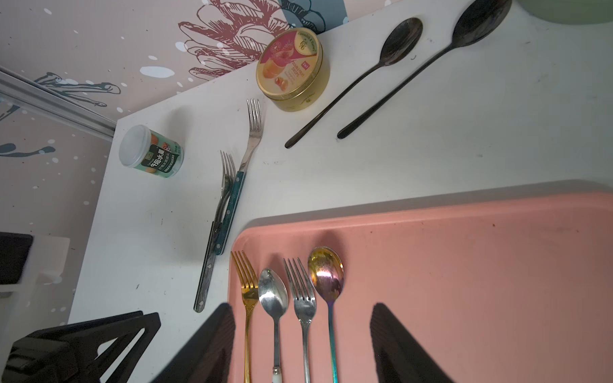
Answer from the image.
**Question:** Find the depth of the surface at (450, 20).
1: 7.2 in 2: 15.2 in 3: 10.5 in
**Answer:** 3

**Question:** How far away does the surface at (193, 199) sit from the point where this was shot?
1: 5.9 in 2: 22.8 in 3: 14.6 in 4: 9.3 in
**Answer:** 3

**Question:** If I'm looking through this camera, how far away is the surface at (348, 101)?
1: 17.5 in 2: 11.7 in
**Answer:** 2

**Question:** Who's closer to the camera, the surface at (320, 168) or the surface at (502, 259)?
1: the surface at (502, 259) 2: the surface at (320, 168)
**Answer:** 1

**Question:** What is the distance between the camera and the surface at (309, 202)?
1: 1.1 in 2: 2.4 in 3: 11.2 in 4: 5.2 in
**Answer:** 3

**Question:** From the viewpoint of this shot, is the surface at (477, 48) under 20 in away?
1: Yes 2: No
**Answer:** 1

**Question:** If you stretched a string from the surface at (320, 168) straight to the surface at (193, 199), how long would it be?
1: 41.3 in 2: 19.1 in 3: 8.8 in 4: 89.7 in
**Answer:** 3

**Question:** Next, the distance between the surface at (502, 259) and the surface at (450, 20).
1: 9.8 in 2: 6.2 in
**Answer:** 1

